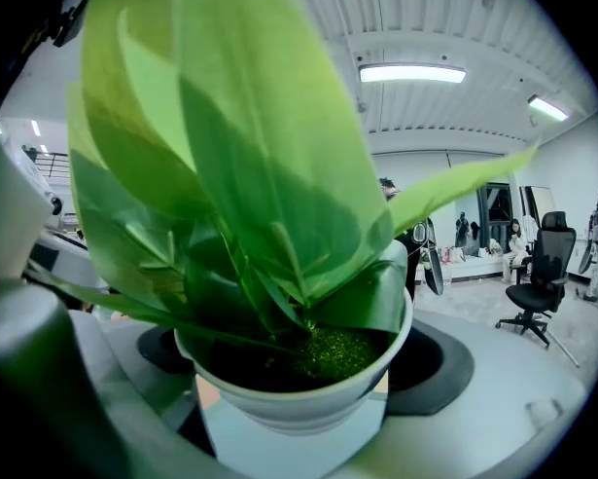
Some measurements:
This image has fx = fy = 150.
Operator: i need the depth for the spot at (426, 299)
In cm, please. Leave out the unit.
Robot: 168.7
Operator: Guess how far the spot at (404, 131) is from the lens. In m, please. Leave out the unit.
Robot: 2.092
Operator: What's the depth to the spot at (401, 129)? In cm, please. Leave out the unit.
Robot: 210.1
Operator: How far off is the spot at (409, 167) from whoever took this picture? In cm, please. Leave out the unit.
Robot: 234.9
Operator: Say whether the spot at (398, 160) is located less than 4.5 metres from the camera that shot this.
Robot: Yep
